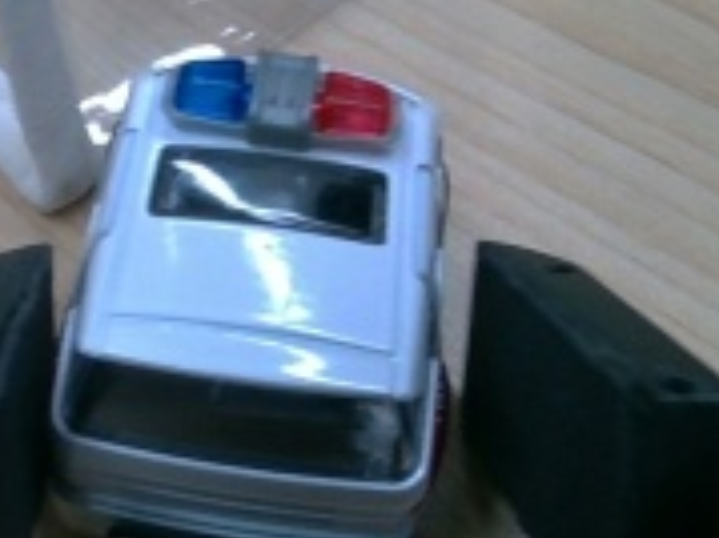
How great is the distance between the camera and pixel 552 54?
147mm

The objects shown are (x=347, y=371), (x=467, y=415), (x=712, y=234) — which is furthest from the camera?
(x=712, y=234)

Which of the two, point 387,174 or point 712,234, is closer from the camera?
point 387,174

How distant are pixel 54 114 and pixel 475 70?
6.8 centimetres

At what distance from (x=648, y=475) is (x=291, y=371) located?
2.8cm

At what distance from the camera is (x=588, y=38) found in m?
0.150

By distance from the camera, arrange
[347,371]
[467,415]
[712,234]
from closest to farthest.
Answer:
[347,371]
[467,415]
[712,234]

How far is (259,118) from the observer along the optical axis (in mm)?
77

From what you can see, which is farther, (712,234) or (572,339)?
(712,234)

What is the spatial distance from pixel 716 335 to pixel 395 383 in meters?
0.068

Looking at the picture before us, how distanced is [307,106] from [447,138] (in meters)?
0.060

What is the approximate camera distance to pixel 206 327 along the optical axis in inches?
2.77

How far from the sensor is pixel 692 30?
154mm

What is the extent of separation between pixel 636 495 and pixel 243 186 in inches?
1.58

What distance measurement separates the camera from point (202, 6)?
5.57 inches

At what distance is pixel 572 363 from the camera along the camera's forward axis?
0.254ft

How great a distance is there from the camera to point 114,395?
0.073 metres

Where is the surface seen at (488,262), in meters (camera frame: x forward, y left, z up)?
(0.092, -0.012, 0.001)

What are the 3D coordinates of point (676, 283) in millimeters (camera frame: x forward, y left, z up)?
(128, -42, -2)

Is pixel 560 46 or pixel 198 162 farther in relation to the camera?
pixel 560 46

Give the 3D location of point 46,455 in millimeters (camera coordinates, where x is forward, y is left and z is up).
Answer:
(78, 29, -18)

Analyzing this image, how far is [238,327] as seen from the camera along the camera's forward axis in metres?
0.071
